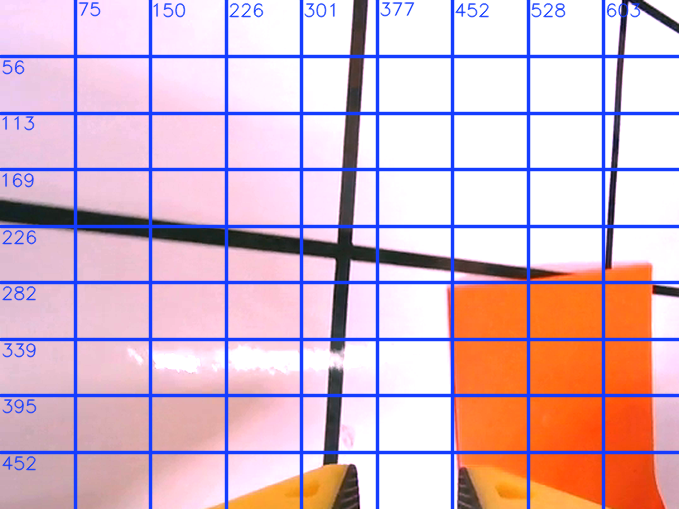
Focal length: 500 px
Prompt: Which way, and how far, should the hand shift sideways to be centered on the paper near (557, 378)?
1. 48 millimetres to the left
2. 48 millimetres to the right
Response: 2.

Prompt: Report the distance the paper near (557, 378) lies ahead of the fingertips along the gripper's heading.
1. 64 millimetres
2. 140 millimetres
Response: 1.

